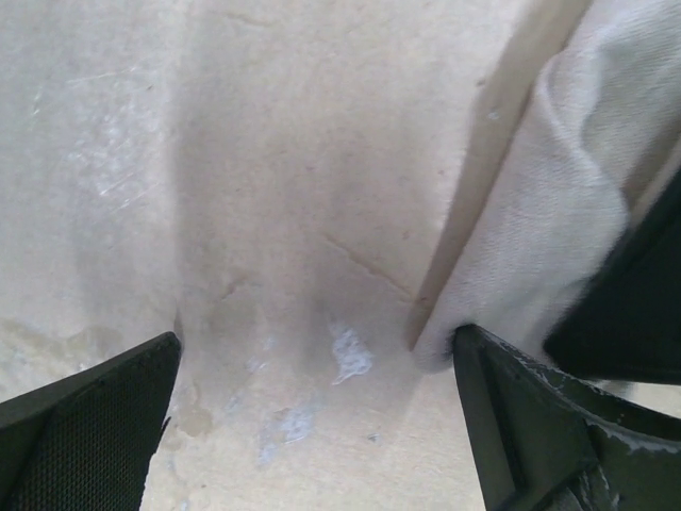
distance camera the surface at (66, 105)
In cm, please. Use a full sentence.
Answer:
In camera coordinates, the surface at (66, 105) has a depth of 11.9 centimeters.
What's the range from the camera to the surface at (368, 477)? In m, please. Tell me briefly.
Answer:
The depth of the surface at (368, 477) is 0.185 meters.
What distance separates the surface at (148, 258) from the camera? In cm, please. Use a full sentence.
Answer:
The distance from the camera to the surface at (148, 258) is 13.8 centimeters.
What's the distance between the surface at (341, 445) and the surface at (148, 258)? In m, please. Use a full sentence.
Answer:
The actual distance between the surface at (341, 445) and the surface at (148, 258) is close to 0.100 meters.
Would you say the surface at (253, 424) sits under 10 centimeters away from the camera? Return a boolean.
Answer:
False
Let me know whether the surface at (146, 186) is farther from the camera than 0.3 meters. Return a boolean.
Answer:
False
